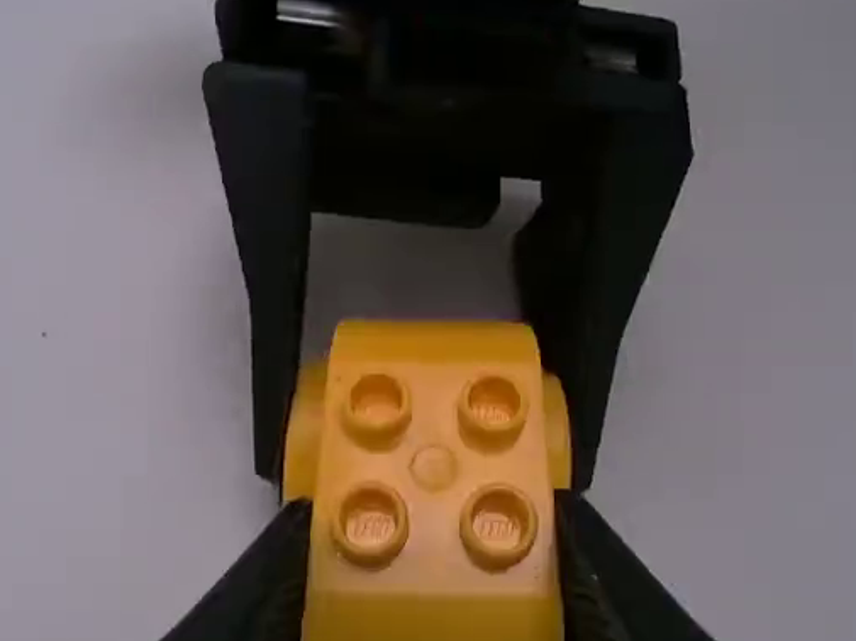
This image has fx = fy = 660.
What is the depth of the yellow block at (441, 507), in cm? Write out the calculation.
Physical size: about 3.1 cm
Endpoints: (314, 507), (551, 507)
Size in pixels = 551 - 314 = 237 px
Distance = focal length * physical size / size in pixels = 660 * 3.1 / 237 = 8.6 cm
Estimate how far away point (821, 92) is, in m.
0.285
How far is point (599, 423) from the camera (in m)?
0.141
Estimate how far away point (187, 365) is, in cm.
17.0
